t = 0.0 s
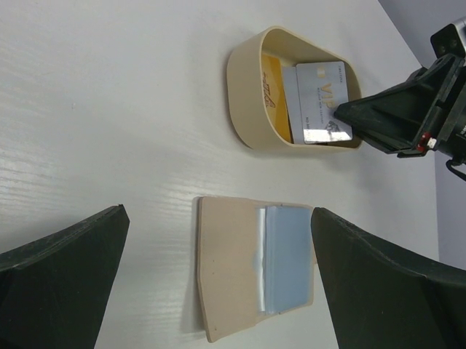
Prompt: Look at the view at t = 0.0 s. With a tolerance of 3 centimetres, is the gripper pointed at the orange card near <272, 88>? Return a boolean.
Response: false

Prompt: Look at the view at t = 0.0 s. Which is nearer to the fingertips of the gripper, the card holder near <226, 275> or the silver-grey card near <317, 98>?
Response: the card holder

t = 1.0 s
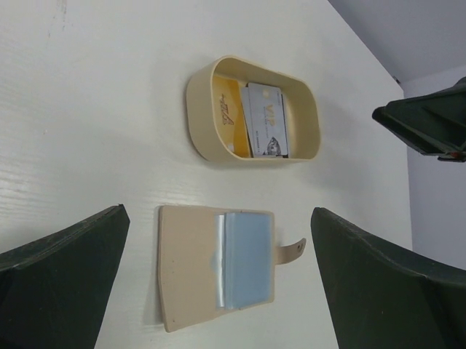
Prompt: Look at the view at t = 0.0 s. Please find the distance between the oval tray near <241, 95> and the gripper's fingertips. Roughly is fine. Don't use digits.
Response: thirteen centimetres

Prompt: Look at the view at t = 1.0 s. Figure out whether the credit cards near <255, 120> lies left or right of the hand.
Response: right

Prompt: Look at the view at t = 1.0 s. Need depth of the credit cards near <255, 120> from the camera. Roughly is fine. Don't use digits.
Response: thirty-six centimetres

